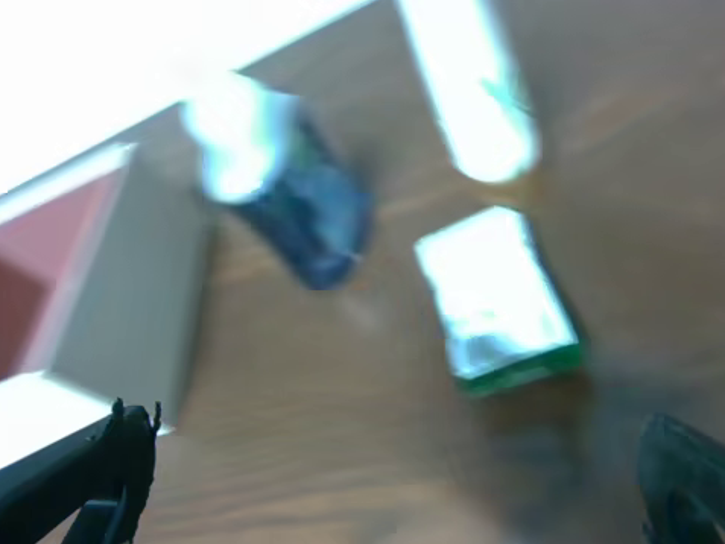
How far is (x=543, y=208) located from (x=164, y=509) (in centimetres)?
28.0

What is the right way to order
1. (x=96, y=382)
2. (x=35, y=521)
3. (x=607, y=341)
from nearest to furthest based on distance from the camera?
(x=35, y=521), (x=607, y=341), (x=96, y=382)

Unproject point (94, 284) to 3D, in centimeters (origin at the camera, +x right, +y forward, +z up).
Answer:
(-15.6, 29.8, -0.8)

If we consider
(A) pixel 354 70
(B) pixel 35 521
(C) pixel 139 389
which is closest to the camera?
(B) pixel 35 521

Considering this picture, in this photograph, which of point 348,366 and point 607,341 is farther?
point 348,366

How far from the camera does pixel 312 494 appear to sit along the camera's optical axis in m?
0.25

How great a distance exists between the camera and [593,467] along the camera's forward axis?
0.20m

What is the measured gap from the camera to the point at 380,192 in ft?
1.17

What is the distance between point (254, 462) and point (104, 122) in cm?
55.7

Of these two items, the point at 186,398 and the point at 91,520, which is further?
the point at 186,398

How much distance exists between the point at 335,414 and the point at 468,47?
200 mm

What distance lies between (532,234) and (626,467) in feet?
0.43

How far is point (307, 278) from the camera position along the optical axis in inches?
12.69

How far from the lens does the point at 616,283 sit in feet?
0.78

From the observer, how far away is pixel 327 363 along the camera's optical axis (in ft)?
0.96

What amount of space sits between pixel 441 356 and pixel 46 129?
64.8 cm

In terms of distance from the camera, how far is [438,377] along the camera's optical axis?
25.5cm

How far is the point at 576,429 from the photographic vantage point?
21.1cm

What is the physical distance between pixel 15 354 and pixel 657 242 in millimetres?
488

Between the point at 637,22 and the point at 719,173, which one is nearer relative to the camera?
the point at 719,173

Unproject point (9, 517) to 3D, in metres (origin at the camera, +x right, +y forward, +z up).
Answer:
(-0.045, 0.065, -0.031)

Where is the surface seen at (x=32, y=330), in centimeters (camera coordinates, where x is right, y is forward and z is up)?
(-29.0, 45.0, -5.2)

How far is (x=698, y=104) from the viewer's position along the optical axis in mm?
273
